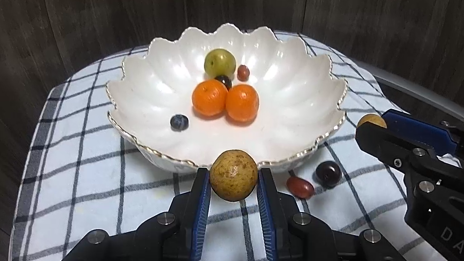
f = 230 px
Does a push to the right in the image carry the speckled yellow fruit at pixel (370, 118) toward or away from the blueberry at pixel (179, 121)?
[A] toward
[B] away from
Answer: [B]
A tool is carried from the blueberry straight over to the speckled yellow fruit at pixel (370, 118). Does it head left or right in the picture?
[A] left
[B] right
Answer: [B]
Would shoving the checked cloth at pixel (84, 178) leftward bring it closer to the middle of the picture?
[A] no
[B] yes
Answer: [A]
